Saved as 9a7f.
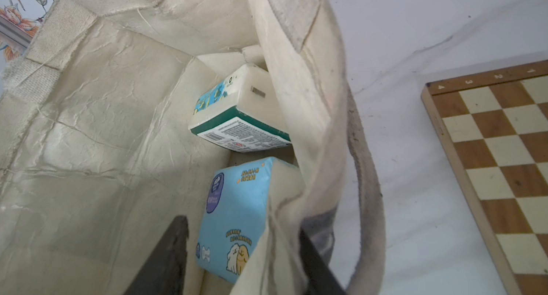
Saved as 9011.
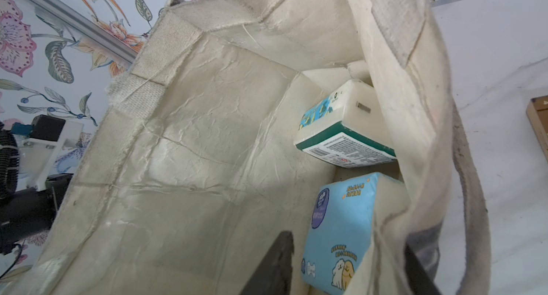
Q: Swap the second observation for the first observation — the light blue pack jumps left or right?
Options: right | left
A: left
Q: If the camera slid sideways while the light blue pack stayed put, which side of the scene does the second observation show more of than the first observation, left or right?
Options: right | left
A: left
